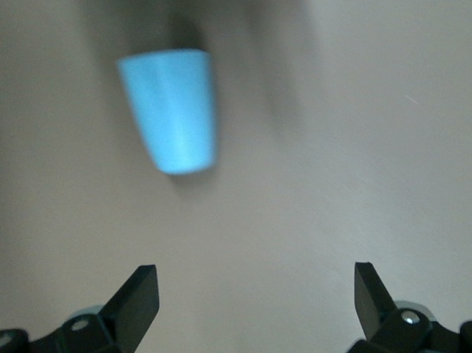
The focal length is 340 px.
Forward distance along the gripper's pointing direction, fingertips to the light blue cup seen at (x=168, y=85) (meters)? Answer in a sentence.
The fingertips would draw even with the light blue cup seen at (x=168, y=85) after a forward move of 0.137 m.
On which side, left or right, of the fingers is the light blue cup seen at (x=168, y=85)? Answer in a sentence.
Aligning the TCP with the light blue cup seen at (x=168, y=85) requires a shift to the left.
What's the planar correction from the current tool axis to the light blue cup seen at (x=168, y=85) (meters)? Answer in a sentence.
It's 0.083 m left and 0.098 m up in the gripper's frame.
